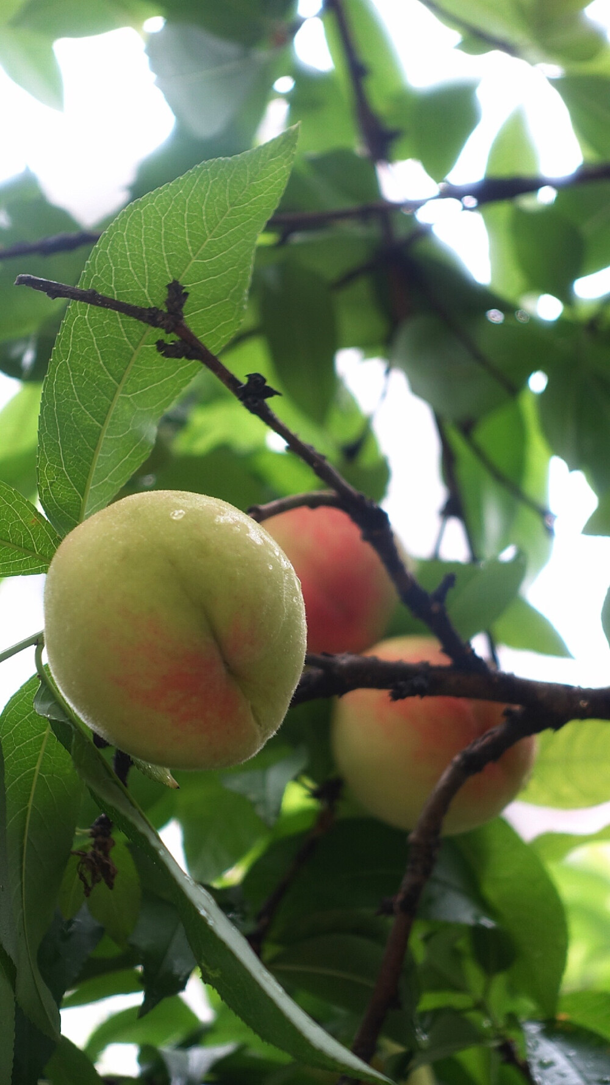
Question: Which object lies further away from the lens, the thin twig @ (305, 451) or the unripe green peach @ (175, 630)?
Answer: The thin twig.

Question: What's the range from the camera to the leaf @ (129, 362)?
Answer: Roughly 0.271m.

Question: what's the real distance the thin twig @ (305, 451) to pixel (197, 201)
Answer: Roughly 0.062m.

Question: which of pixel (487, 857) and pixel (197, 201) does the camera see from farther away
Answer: Pixel (487, 857).

